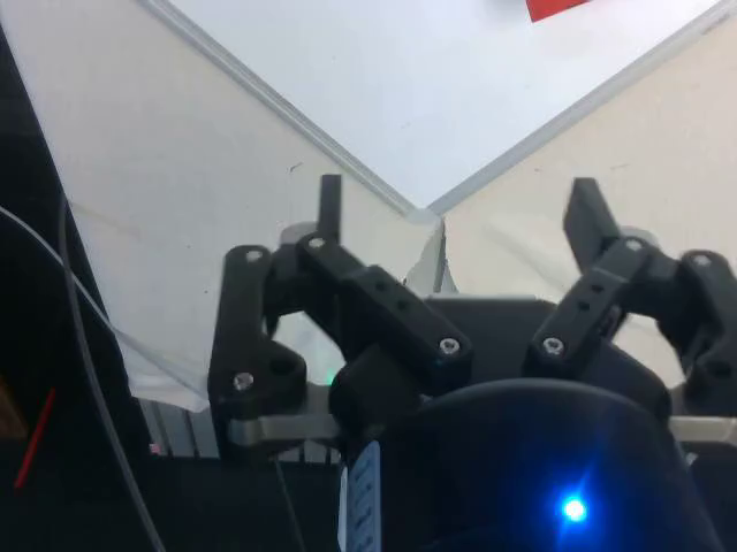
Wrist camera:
### What's the as-the-crow-flies distance from the board seen at [438, 81] to the surface at [150, 31]? (in inches) Roughly is fine.
9 inches.

### Distance from the surface at [686, 79] to the surface at [122, 119]? (in inches) Roughly is fine.
19 inches.

### how far away is the board seen at [438, 81] from the camera in this shot
(in inches) Roughly is fine.
23 inches.

### Where along the depth axis is the surface at [382, 147], counting from the camera? (in inches) Roughly is fine.
25 inches.

### How far are the surface at [382, 147] and the surface at [156, 223] from each other? (in inches) Roughly is fine.
10 inches.

### I'm trying to figure out if the surface at [166, 496] or the surface at [150, 31] is closer to the camera. Which?
The surface at [150, 31].

### From this vantage point, how far off is the surface at [156, 223]? (in inches) Roughly is fine.
28 inches.

### Say the depth of the surface at [686, 79]. (in inches) Roughly is fine.
23 inches.

